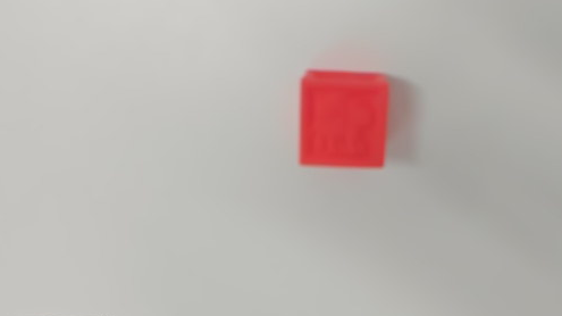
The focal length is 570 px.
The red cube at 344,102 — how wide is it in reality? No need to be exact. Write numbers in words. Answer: five centimetres
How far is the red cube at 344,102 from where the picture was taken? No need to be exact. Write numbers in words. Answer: thirty-five centimetres
